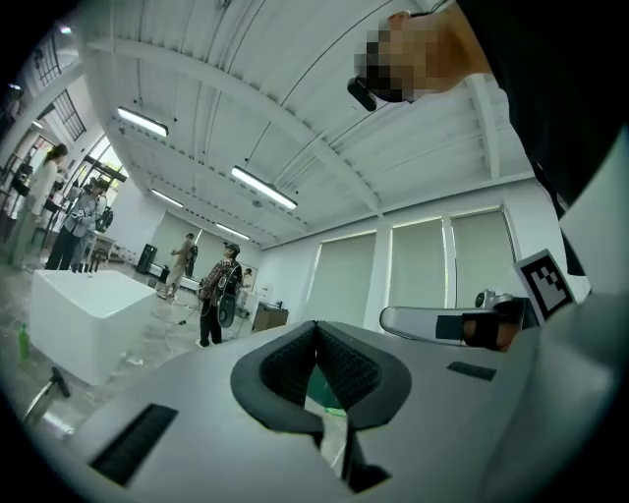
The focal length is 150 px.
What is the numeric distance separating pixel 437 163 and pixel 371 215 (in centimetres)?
130.7

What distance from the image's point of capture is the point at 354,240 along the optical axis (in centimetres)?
289.1

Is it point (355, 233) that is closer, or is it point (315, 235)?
point (355, 233)

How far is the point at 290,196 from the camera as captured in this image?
2.819 m

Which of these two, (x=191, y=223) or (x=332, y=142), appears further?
(x=191, y=223)

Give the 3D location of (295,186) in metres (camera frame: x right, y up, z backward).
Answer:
(-0.360, 1.130, -2.491)

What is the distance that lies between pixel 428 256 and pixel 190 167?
4.296 metres

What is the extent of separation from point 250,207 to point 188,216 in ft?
9.276

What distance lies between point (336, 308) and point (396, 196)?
7.023 feet

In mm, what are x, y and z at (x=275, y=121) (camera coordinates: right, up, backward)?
(-422, 1361, -1250)

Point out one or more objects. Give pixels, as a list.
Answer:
- white block (80, 316)

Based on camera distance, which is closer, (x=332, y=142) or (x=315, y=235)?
(x=332, y=142)

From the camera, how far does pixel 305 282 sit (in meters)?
3.296

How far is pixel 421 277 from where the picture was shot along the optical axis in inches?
68.17

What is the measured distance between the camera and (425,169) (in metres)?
1.504

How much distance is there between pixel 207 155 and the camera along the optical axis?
6.658 feet

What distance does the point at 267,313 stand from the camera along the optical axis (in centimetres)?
301.8

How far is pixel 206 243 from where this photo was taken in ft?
15.702
